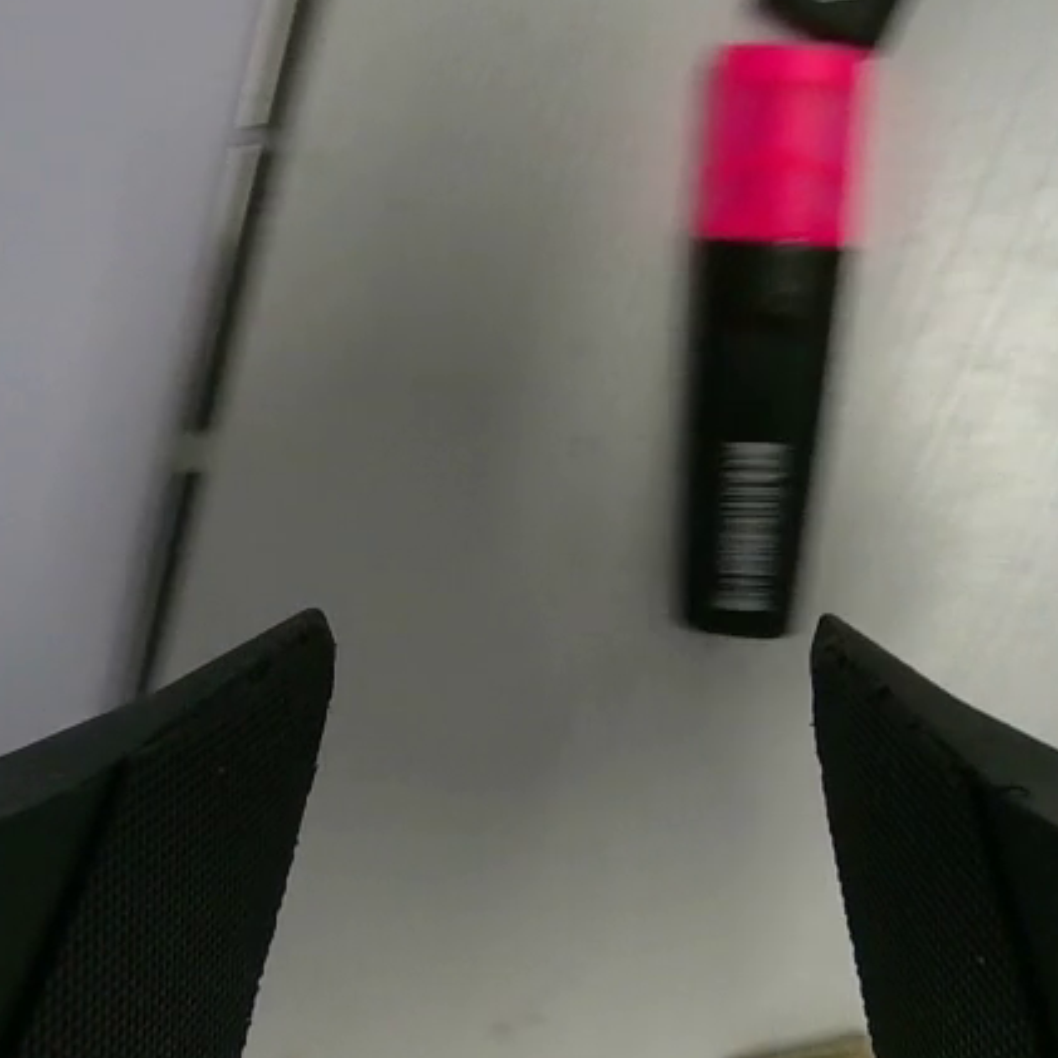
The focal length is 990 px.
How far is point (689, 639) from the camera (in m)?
0.201
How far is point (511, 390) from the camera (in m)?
0.195
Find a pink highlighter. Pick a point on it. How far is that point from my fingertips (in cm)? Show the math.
Where the fingertips would meet: at (567, 637), depth ≈ 14.9 cm
Pink highlighter: at (785, 99), depth ≈ 16.4 cm
Forward = object depth - fingertip depth = 16.4 - 14.9 = 1.5 cm
Right of the fingertips ≈ 3.6 cm
Down from the fingertips ≈ -8.8 cm
Straight-line distance = √(forward² + right² + down²) = √(1.5² + 3.6² + (-8.8)²) = 9.6 cm
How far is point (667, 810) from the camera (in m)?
0.210
